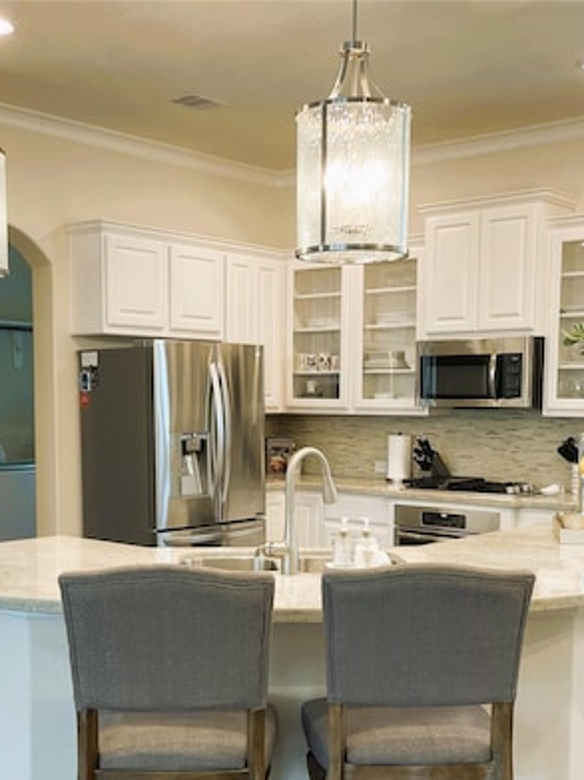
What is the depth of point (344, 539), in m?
2.795
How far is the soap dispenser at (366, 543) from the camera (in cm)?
279.0
